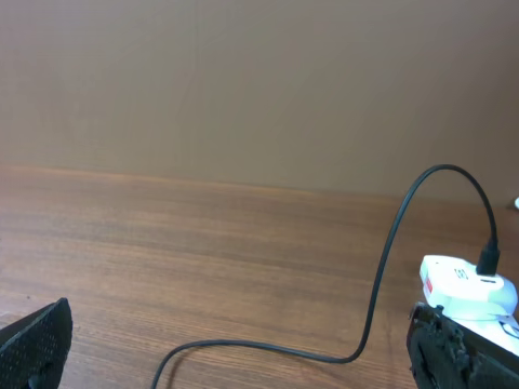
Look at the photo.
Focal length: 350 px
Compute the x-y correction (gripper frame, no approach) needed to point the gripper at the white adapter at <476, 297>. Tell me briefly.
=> It's 7.9 in to the right and 5.3 in down.
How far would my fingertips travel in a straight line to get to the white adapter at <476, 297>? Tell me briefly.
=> Close to 11.6 in.
